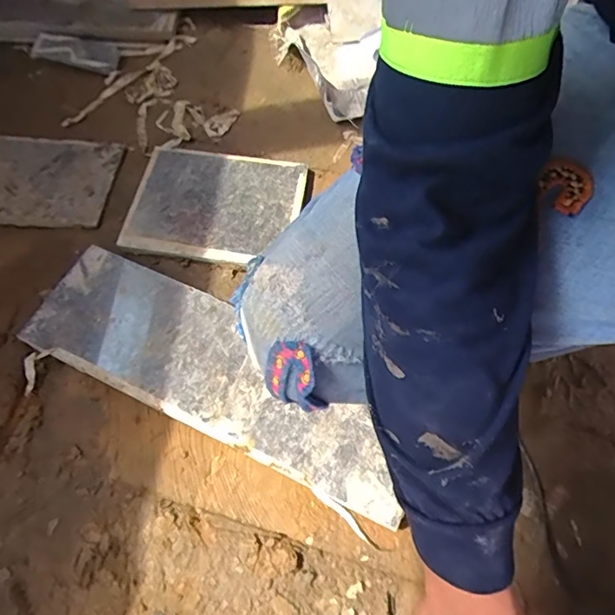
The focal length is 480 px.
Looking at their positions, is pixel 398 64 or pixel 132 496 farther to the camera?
pixel 132 496

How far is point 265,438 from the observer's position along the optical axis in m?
0.528

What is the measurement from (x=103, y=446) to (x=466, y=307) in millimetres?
459

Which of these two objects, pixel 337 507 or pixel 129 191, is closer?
pixel 337 507

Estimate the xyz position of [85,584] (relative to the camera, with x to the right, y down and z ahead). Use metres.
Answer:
(-0.222, 0.276, 0.483)

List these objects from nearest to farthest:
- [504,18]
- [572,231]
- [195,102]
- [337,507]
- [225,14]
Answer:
1. [504,18]
2. [572,231]
3. [337,507]
4. [195,102]
5. [225,14]

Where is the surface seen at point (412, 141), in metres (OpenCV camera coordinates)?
(0.047, -0.075, 0.219)

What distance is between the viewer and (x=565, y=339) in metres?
0.302

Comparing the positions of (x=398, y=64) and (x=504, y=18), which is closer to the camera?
(x=504, y=18)

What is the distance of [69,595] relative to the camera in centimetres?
48.0

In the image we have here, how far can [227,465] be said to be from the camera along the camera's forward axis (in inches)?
20.96

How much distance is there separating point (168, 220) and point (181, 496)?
1.209 feet

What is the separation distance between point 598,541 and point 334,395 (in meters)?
0.376

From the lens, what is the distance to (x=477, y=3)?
18.3 cm

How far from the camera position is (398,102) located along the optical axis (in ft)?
0.744

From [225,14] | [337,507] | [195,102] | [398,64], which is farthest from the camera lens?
[225,14]

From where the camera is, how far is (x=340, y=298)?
0.985 ft

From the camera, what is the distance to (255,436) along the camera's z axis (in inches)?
20.81

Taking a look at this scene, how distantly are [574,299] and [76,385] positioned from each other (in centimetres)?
53.7

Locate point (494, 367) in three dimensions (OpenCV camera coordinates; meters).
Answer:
(0.097, 0.031, 0.250)

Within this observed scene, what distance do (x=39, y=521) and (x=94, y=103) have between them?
633 mm

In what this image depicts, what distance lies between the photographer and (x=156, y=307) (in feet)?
1.969

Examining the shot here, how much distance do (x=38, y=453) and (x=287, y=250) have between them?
41.2cm
